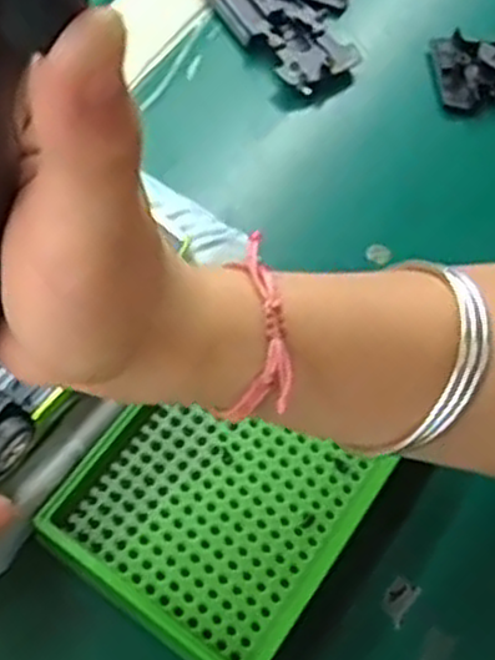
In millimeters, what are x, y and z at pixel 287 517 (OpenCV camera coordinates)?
(14, 67, 336)

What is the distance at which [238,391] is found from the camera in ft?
0.784

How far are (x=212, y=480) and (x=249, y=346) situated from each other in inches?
4.56

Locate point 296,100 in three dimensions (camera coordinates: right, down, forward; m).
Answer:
(0.024, -0.114, 0.450)

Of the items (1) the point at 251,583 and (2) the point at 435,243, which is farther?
(2) the point at 435,243

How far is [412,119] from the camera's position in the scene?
0.450m

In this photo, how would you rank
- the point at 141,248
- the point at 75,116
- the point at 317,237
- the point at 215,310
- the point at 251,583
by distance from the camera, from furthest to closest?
the point at 317,237 > the point at 251,583 > the point at 215,310 > the point at 141,248 > the point at 75,116

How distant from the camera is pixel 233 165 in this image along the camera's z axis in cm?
42.7

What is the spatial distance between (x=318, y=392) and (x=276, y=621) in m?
0.106

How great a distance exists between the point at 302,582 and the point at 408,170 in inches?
7.98

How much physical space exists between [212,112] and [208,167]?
3.1 cm

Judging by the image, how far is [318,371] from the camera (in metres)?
0.247

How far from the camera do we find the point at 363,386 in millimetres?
254

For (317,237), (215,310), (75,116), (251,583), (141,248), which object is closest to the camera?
(75,116)

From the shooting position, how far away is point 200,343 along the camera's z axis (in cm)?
22.7

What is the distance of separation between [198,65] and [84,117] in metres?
0.317

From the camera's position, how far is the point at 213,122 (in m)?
0.436

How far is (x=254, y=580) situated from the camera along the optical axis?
12.77 inches

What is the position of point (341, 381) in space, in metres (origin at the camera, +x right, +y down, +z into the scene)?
(0.025, 0.014, 0.251)

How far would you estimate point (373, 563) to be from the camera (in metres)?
0.341

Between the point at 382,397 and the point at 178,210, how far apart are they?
145 millimetres

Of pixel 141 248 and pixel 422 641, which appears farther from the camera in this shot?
pixel 422 641

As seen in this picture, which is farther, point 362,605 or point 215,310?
point 362,605
